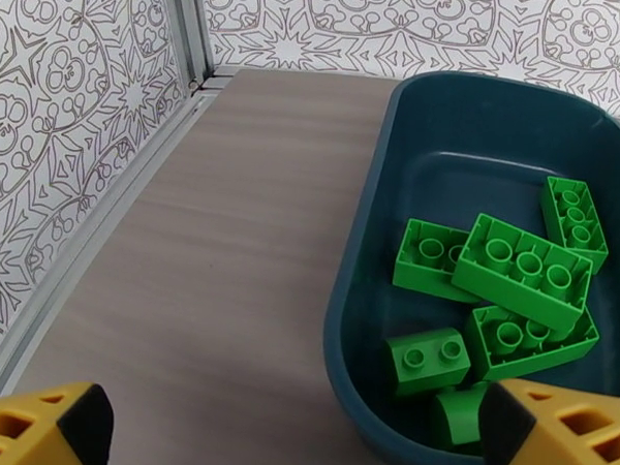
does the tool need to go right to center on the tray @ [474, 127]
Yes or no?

yes

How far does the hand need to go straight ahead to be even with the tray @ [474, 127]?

Around 21.5 cm forward.

